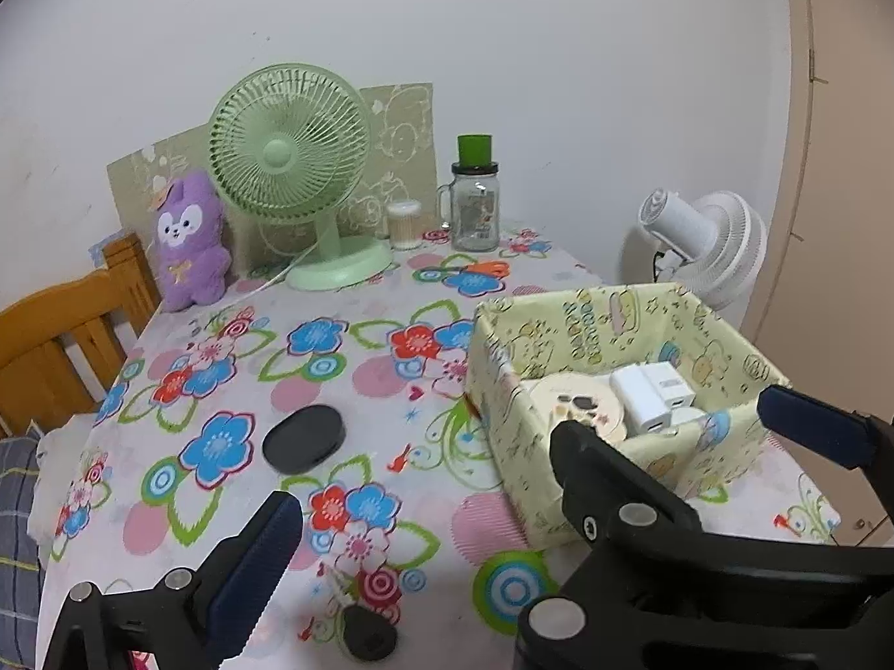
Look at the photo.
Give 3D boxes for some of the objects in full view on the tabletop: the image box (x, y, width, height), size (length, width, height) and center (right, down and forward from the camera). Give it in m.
- black oval case: [262, 405, 83, 70], [0.070, 0.053, 0.019], [-0.116, 0.086, 0.305] m

